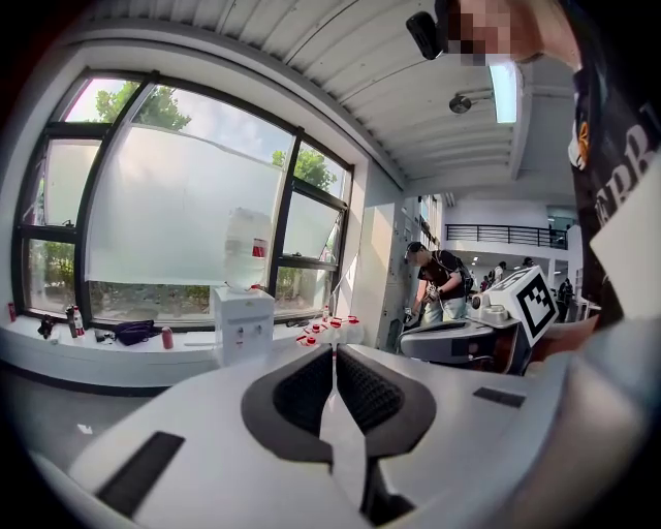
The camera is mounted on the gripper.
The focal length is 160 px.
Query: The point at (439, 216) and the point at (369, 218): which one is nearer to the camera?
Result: point at (369, 218)
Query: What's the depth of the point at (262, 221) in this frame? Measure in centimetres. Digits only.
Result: 84
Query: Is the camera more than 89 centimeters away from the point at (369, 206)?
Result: Yes.
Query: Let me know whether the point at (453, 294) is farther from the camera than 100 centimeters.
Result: Yes.
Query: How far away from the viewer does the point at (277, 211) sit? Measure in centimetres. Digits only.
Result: 146
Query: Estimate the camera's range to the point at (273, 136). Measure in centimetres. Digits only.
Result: 133
